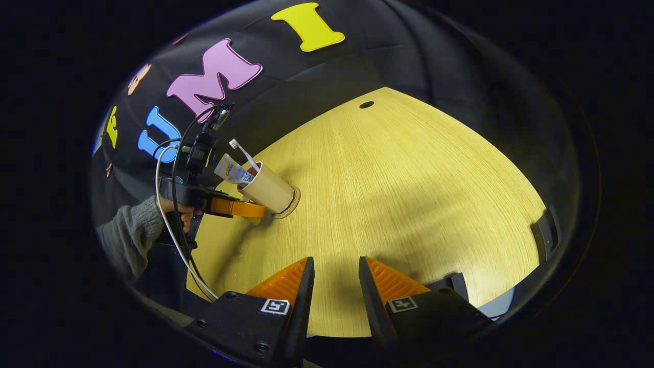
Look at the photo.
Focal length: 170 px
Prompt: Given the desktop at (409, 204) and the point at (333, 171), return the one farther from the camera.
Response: the point at (333, 171)

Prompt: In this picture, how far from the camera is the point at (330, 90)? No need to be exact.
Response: 519 millimeters

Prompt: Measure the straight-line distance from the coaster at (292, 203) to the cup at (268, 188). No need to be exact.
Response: 64 millimeters

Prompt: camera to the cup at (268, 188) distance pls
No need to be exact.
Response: 294 millimeters

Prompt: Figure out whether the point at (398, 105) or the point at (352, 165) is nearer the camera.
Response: the point at (352, 165)

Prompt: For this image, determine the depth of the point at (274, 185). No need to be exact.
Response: 304 millimeters

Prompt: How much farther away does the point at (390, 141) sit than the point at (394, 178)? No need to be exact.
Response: 58 millimeters

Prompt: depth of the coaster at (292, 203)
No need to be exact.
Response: 330 millimeters

